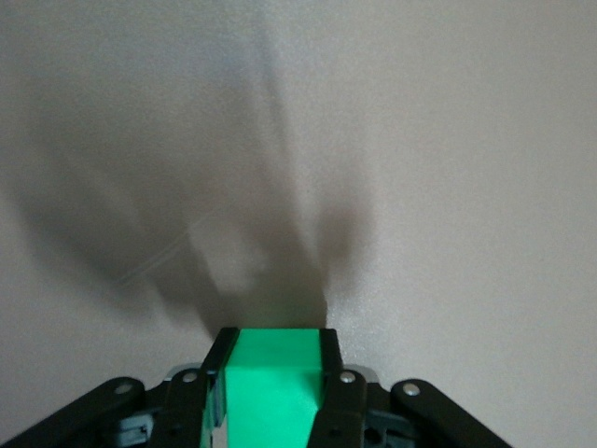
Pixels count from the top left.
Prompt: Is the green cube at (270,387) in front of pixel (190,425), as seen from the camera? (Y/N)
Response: N

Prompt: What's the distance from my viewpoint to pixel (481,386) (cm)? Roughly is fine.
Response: 18 centimeters

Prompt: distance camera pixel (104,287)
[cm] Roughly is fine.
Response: 15 centimeters

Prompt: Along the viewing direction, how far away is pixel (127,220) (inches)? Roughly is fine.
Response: 6 inches

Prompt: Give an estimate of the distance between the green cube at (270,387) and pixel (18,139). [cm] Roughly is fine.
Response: 13 centimeters

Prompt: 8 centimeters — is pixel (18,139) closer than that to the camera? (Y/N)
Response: N

